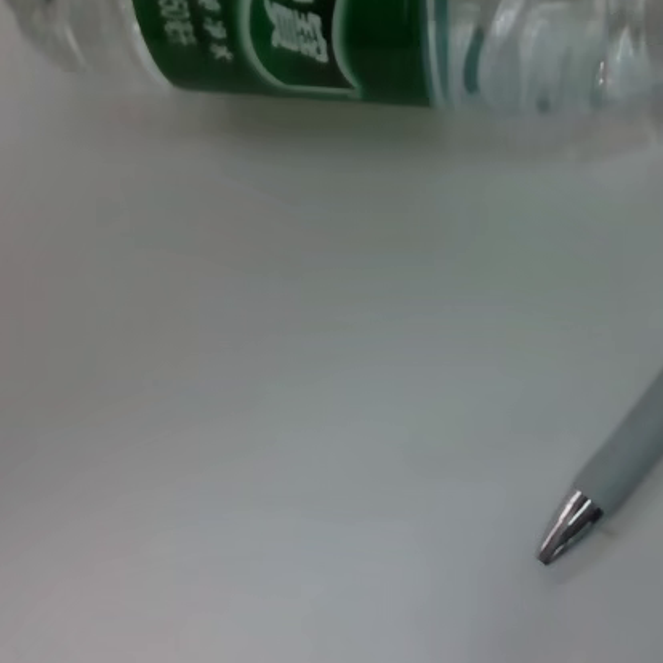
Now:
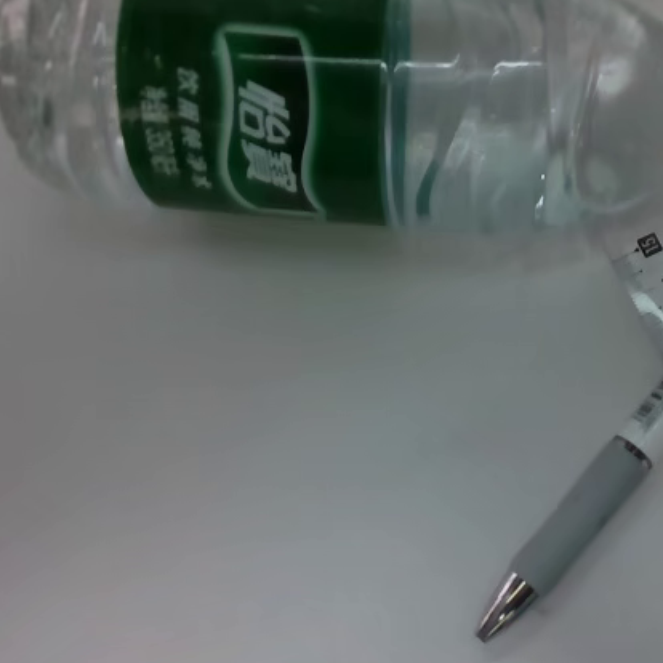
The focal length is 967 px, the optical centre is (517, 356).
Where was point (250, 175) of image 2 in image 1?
[275, 42]
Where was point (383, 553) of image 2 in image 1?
[432, 470]
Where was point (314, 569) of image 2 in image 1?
[358, 487]
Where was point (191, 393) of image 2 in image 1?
[219, 297]
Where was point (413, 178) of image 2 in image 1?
[459, 45]
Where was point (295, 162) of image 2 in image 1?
[325, 27]
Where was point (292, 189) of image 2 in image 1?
[322, 59]
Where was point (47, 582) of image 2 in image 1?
[70, 501]
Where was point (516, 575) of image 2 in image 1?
[580, 494]
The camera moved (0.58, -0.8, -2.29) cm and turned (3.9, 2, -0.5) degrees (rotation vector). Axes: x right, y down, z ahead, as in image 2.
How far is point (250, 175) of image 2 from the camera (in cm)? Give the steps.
Match in image 1: (275, 42)
Lens distortion: small
Without the rotation = (275, 42) rotated by (-3.9, -2, 0.5) degrees = (246, 109)
Disparity in y = 109 - 175 = -66 px
Pixels from centre = 109 - 356 = -247 px
Depth = (focal length * move down - pixels from centre * move ahead) / disparity = (967 * (-0.8) - (-247) * (-2.29)) / (-66) = (-773.6 - 565.63) / (-66) = -1339.23 / (-66) = 20.3 cm
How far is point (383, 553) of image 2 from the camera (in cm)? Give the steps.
Match in image 1: (432, 470)
Lens distortion: small
Without the rotation = (432, 470) rotated by (-3.9, -2, 0.5) degrees = (395, 537)
Disparity in y = 537 - 553 = -16 px
Pixels from centre = 537 - 356 = 181 px
Depth = (focal length * move down - pixels from centre * move ahead) / disparity = (967 * (-0.8) - 181 * (-2.29)) / (-16) = (-773.6 - (-414.49)) / (-16) = -359.11 / (-16) = 22.4 cm
